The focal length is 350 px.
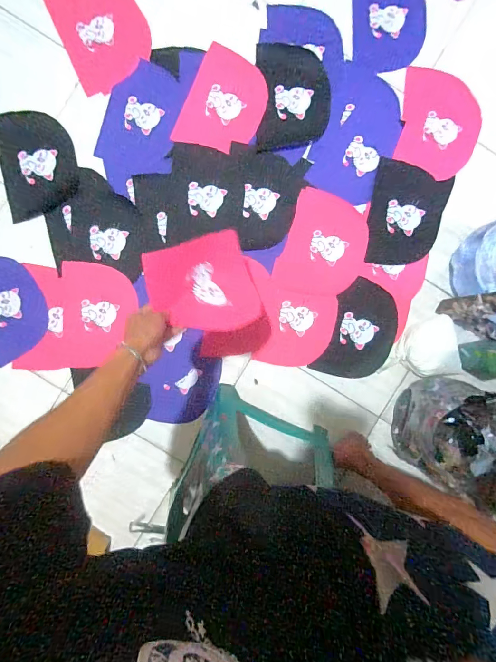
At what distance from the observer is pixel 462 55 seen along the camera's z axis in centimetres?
114.0

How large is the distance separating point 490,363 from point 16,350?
1.243m

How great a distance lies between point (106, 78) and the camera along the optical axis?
958mm

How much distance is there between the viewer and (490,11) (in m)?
1.106

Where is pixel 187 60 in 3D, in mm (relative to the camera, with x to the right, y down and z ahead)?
(-164, -738, 952)

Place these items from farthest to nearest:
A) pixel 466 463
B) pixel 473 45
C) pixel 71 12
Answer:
pixel 473 45 → pixel 71 12 → pixel 466 463

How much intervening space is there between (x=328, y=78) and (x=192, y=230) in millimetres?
555

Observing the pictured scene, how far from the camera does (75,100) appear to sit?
964 millimetres

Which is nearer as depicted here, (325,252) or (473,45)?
(325,252)

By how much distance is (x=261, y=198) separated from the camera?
968mm

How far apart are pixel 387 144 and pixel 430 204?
0.208 metres

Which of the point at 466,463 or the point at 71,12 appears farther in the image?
the point at 71,12

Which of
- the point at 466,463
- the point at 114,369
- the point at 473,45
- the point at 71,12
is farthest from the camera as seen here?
the point at 473,45

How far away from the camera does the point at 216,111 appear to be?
96.2 cm

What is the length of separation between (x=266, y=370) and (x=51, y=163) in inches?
32.66

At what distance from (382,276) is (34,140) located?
3.380 feet

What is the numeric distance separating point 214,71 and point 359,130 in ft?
1.407

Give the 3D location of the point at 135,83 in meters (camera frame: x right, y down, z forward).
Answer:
(-0.313, -0.684, 0.965)

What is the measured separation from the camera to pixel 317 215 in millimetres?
978

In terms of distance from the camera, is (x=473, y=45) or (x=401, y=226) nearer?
(x=401, y=226)

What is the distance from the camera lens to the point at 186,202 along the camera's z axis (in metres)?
0.966

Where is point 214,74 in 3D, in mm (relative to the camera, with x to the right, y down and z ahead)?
(-90, -700, 953)

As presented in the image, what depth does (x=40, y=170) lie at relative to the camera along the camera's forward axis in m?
0.963
